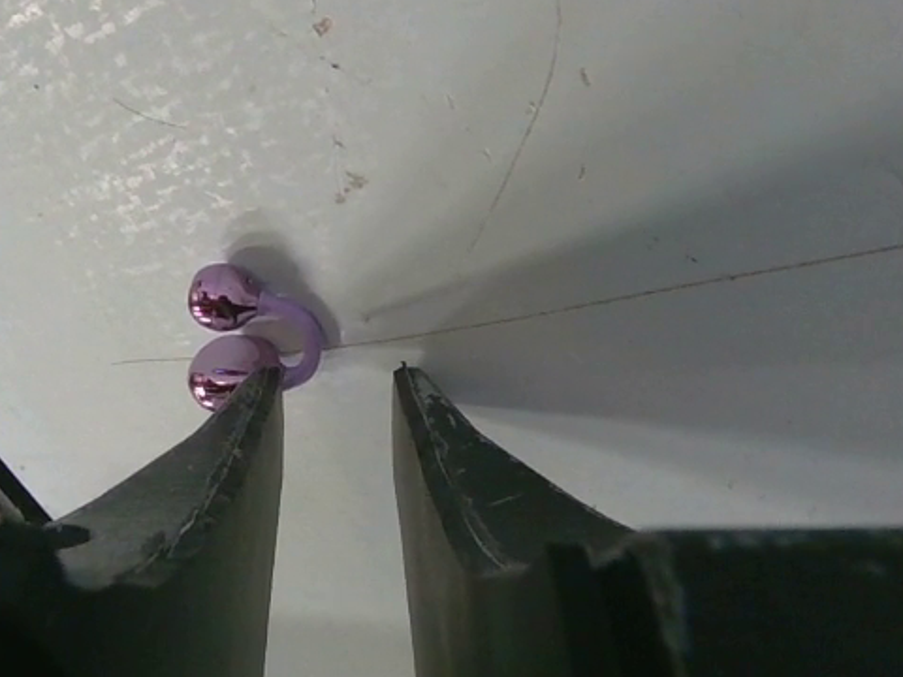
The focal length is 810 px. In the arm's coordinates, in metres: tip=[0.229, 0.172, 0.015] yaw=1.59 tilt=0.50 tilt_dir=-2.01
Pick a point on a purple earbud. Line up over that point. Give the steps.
Purple earbud: at (230, 299)
Where the gripper would land: (352, 359)
Offset right in the image ≈ -0.023 m
Offset up in the image ≈ 0.010 m
Image right, in the arm's axes = (cos(yaw), sin(yaw)) = (cos(1.59), sin(1.59)) = (-0.019, 1.000)
Image up, in the arm's axes = (-sin(yaw), cos(yaw)) = (-1.000, -0.019)
Move = offset right × image right + offset up × image up = -0.023 × (-0.019, 1.000) + 0.010 × (-1.000, -0.019) = (-0.010, -0.023) m
Target = tip + move = (0.229, 0.172) + (-0.010, -0.023) = (0.219, 0.149) m
Length of the move = √((-0.010)² + (-0.023)²) = 0.025 m
Lined up already (within 0.02 m)? 0.025 ≥ 0.02, so no
